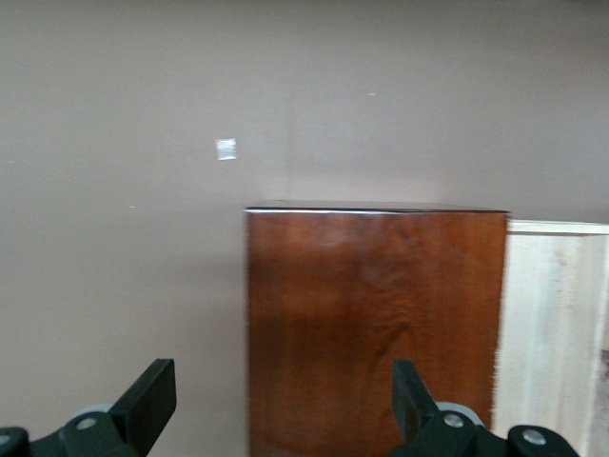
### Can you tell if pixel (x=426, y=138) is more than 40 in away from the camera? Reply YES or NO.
NO

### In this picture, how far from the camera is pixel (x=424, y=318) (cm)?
Maybe 36.3 cm.

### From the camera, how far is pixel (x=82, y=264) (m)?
Around 0.557 m.

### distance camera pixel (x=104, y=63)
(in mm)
The camera is 527 mm from pixel (x=104, y=63).

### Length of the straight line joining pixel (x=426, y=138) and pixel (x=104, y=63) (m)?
Roughly 0.485 m in a straight line.

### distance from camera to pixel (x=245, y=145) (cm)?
The camera is 54.7 cm from pixel (x=245, y=145).

